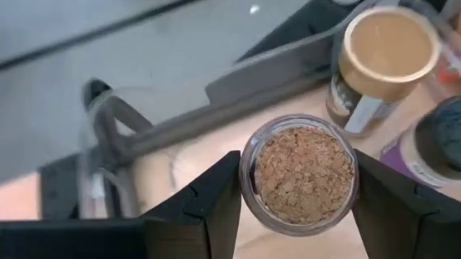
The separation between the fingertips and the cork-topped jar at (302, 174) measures 2.5 centimeters.
